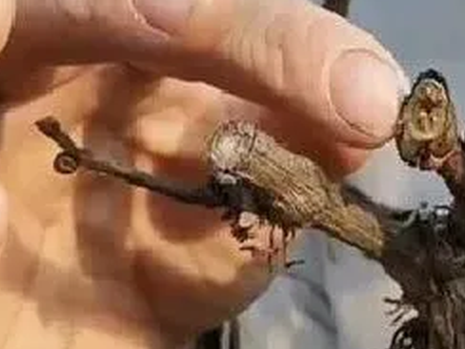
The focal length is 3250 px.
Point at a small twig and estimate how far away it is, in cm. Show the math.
Pixel: (119, 170)
Edge pixels: (35, 124), (218, 206)
Apparent span = √((218 − 35)² + (206 − 124)²) = 201 px
Real span ≈ 3.2 cm
Distance = focal length × real span ÷ apparent span = 3250 × 3.2 ÷ 201 = 51.7 cm
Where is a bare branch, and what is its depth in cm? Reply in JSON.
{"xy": [450, 161], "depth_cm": 48.9}
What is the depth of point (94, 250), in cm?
56.5
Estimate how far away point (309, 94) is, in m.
0.504
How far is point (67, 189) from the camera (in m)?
0.561
